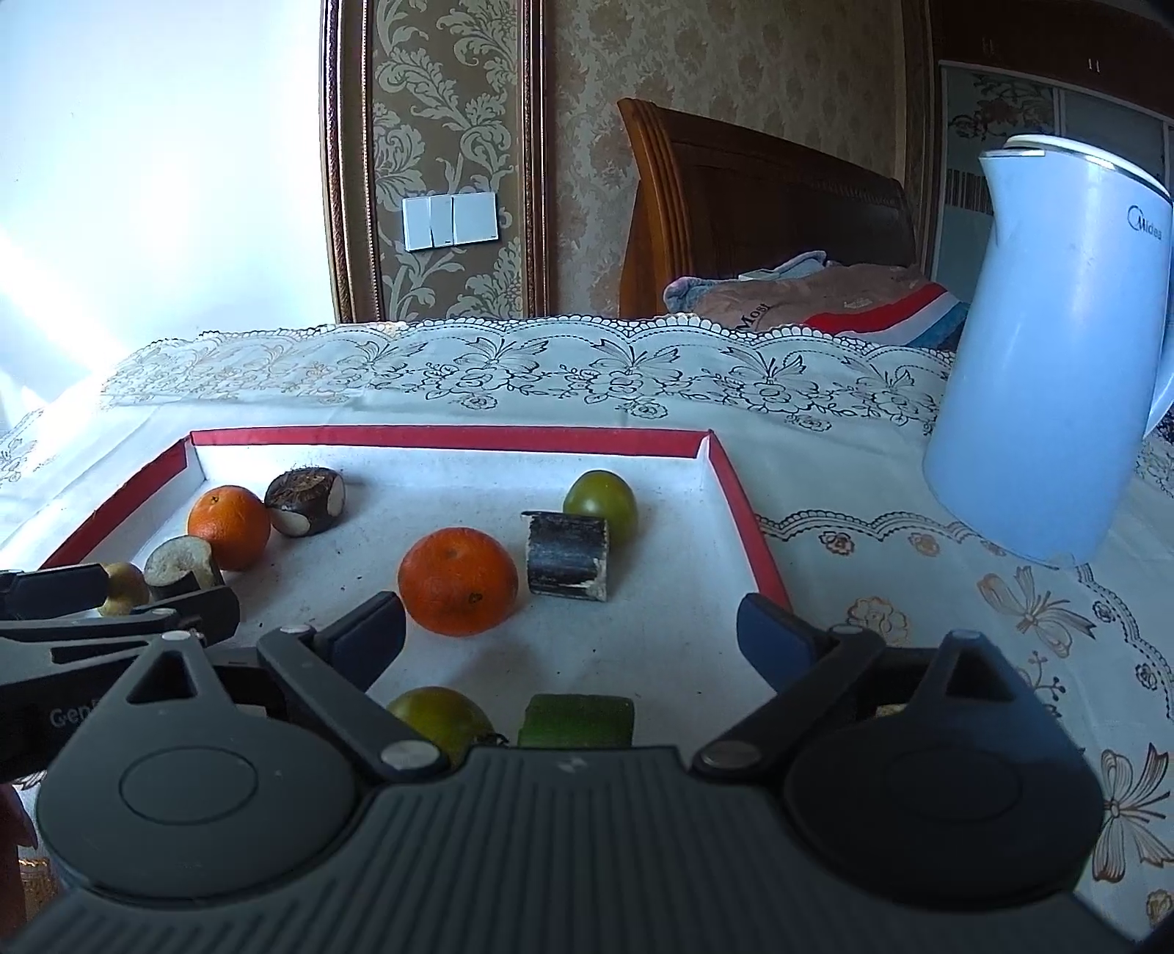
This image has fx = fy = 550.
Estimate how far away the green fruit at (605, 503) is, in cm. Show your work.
Actual size ≈ 3.3 cm
Edges: (574, 482), (638, 526)
Size in pixels = √((638 - 574)² + (526 - 482)²) = 78 px
Distance from the camera = focal length · actual size / size in pixels = 550 · 3.3 / 78 = 23.3 cm
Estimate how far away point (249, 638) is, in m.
0.19
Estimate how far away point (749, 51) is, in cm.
114.0
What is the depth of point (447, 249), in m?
0.86
